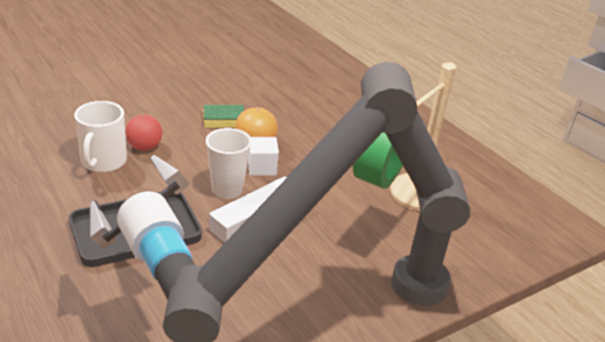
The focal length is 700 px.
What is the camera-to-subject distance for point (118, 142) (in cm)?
128.8

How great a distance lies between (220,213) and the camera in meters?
1.174

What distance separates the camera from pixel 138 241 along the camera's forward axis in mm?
894

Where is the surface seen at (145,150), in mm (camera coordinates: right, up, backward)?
(-310, 41, -1370)

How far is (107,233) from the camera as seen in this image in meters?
0.948

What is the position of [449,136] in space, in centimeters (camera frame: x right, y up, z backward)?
(30.6, 7.2, -150.9)

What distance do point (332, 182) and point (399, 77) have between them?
160 millimetres

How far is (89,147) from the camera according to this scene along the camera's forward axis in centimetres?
123.7

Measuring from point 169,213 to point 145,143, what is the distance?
449 millimetres

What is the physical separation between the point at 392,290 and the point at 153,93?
0.737 m

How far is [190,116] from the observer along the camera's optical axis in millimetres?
1487

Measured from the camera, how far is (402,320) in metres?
1.068

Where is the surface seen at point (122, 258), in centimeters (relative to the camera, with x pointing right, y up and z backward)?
(-28.9, -14.2, -111.1)

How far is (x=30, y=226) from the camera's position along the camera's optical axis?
115.9 centimetres

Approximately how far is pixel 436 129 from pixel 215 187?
40.1 centimetres

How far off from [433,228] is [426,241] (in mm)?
40

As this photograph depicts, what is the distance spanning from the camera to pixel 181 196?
4.075ft
